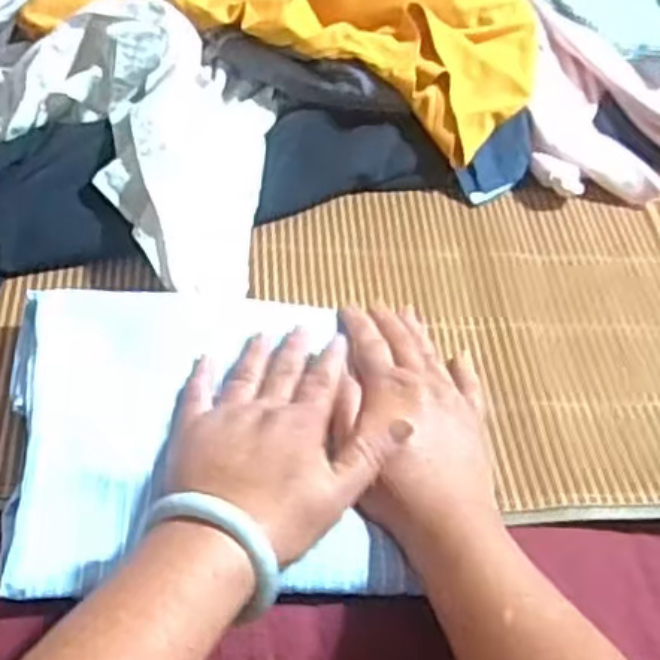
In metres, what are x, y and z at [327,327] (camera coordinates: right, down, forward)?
(-0.003, -0.001, 0.613)

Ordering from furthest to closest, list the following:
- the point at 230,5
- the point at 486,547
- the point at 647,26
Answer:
the point at 647,26, the point at 230,5, the point at 486,547

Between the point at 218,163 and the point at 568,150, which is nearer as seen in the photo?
the point at 218,163

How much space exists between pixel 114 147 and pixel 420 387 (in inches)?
10.89

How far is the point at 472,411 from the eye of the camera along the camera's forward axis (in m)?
0.578

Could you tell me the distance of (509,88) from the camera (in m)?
0.742

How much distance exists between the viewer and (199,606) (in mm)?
413

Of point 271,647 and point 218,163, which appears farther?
point 218,163

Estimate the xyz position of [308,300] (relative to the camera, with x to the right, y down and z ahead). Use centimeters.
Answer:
(-1.6, -2.0, 64.4)

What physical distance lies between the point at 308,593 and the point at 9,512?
16.8cm

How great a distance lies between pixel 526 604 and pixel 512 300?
0.979ft

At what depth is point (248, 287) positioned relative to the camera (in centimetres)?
64.1

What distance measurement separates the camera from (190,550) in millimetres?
425

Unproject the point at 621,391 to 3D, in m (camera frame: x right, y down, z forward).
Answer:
(0.190, 0.042, 0.644)

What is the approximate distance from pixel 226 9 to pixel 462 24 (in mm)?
186

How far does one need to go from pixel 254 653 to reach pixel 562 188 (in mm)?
443

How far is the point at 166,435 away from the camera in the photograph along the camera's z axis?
0.530 meters

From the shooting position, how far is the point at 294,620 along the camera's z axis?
491 millimetres

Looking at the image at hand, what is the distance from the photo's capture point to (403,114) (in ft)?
2.380

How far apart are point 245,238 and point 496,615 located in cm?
33.0

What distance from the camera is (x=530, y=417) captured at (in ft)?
2.015

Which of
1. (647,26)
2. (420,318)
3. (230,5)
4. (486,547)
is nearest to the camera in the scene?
(486,547)

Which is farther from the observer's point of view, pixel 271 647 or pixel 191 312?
pixel 191 312
